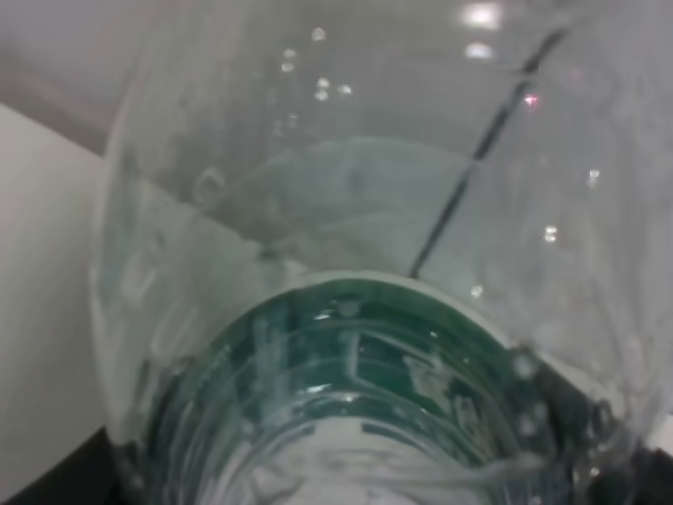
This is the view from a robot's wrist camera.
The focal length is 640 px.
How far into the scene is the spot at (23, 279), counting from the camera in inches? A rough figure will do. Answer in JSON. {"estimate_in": 9}
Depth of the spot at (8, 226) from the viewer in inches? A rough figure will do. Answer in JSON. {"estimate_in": 10}
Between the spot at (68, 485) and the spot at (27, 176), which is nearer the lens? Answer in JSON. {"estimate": "spot at (68, 485)"}
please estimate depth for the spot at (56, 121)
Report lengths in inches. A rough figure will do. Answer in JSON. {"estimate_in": 12}
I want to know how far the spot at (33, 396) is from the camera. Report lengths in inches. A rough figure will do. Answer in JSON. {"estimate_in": 9}
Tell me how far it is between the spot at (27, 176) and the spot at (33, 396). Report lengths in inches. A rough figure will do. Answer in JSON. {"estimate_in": 4}
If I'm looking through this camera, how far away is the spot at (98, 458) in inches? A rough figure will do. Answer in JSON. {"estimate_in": 4}
